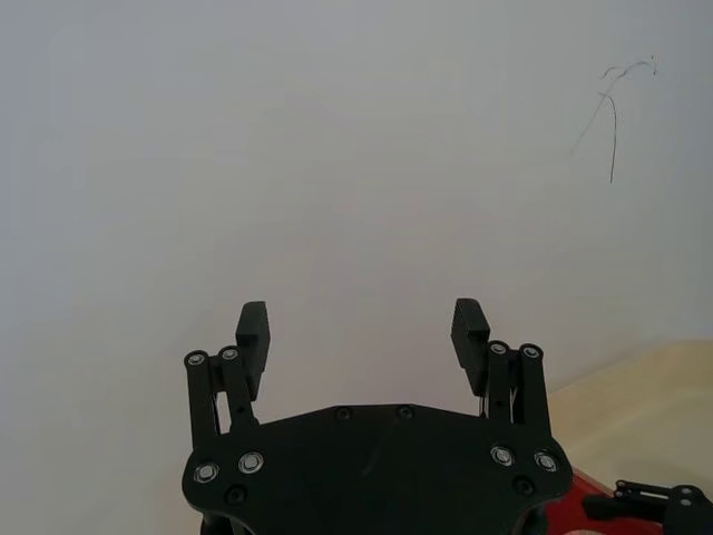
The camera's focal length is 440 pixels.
Prompt: Estimate depth: pixel (185, 109).
Response: 30.6 centimetres.

Prompt: Estimate depth: pixel (617, 30).
Response: 44.9 centimetres.

Prompt: Estimate depth: pixel (461, 461).
Response: 11.0 centimetres.

